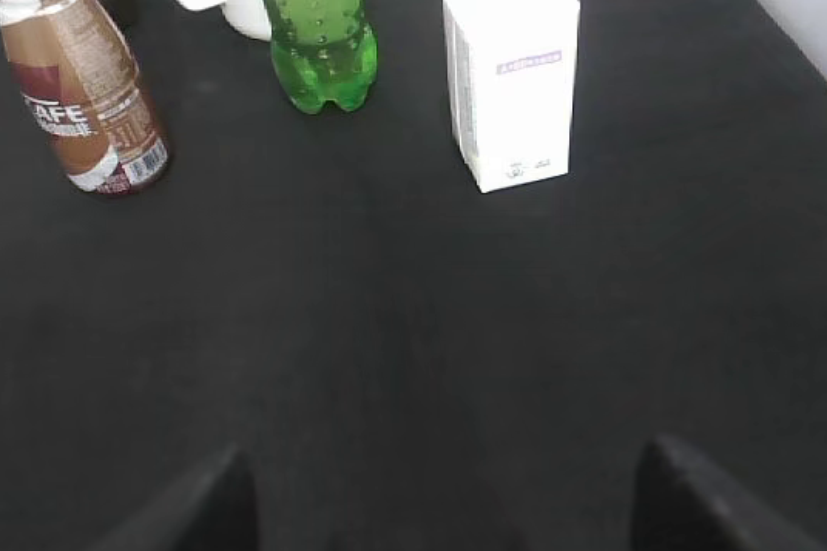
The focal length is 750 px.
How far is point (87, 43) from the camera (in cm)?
34.3
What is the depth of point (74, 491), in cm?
29.5
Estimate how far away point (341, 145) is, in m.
0.410
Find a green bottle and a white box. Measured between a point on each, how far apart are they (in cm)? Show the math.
Green bottle: pixel (323, 43), depth ≈ 40.4 cm
White box: pixel (511, 47), depth ≈ 32.4 cm
Offset across the image ≈ 9.9 cm
Depth offset = 40.4 − 32.4 = 8.0 cm
Distance = √(offset across the image² + depth offset²) = √(9.9² + 8.0²) = 12.7 cm
